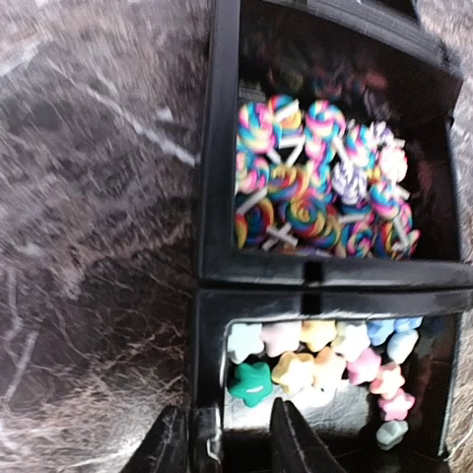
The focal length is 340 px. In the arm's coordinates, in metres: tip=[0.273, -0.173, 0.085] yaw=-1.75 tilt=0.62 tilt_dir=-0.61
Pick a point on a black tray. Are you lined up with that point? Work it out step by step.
Black tray: at (380, 41)
Going straight down, the gripper lands at: (230, 417)
Gap right in the picture ≈ 0.077 m
Gap up in the picture ≈ 0.149 m
Picture right, in the arm's axes = (cos(yaw), sin(yaw)) = (cos(-1.75), sin(-1.75)) = (-0.178, -0.984)
Picture up, in the arm's axes = (-sin(yaw), cos(yaw)) = (0.984, -0.178)
Move = gap right · picture right + gap up · picture up = 0.077 · (-0.178, -0.984) + 0.149 · (0.984, -0.178) = (0.133, -0.102) m
New position = tip + move = (0.273, -0.173) + (0.133, -0.102) = (0.406, -0.275) m
Distance to move = √(0.133² + (-0.102)²) = 0.168 m
Lined up (within 0.02 m)? 0.168 ≥ 0.02, so no
